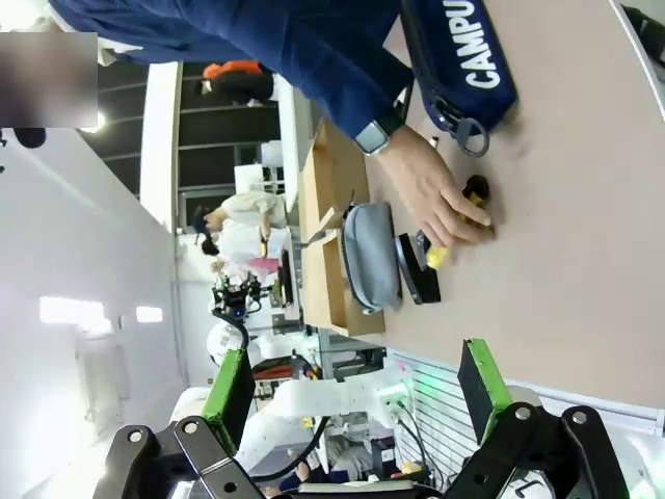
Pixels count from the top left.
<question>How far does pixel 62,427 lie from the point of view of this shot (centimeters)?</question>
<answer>185.4 centimeters.</answer>
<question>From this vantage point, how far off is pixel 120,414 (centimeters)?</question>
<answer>282.4 centimeters.</answer>
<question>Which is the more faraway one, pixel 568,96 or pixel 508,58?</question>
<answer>Pixel 508,58.</answer>
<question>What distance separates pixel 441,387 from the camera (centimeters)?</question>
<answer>86.1 centimeters.</answer>
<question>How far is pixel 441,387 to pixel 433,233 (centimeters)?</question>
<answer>54.3 centimeters.</answer>
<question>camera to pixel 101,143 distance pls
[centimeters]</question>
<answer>458.7 centimeters.</answer>
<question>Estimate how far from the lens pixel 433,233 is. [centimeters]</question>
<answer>46.6 centimeters.</answer>
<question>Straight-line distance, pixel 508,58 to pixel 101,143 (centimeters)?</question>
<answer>570.1 centimeters.</answer>
